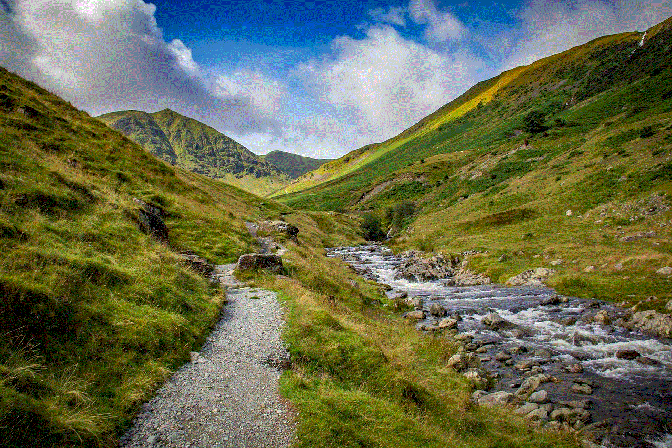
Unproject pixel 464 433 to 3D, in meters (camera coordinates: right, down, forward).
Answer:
(4.14, 6.73, 8.97)

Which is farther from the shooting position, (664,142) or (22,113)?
(664,142)

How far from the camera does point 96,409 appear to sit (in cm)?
494

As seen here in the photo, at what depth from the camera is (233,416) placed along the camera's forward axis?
6.12 metres

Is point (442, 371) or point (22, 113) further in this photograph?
point (22, 113)

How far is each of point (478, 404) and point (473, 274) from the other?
2260cm

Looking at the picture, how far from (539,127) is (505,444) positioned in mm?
90079

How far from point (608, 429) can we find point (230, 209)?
3858 centimetres

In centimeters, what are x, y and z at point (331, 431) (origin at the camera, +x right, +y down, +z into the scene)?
(-11, 474, 638)

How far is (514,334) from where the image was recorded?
17250 mm

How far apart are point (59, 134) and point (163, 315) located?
72.0ft

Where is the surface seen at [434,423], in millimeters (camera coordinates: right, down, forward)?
(3158, 6350, 8906)

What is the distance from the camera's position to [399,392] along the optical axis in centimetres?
952

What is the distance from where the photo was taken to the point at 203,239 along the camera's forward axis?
2044cm

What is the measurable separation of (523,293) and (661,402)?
13688mm

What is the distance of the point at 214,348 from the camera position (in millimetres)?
8797

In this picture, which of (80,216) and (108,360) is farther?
(80,216)

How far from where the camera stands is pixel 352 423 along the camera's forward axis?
685cm

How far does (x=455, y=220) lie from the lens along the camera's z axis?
5478 cm

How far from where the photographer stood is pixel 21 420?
4078 mm

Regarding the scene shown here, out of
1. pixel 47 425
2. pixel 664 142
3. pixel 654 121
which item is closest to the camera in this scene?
pixel 47 425

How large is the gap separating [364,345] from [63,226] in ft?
39.9

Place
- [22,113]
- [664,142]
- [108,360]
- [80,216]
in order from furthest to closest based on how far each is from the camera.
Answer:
[664,142]
[22,113]
[80,216]
[108,360]
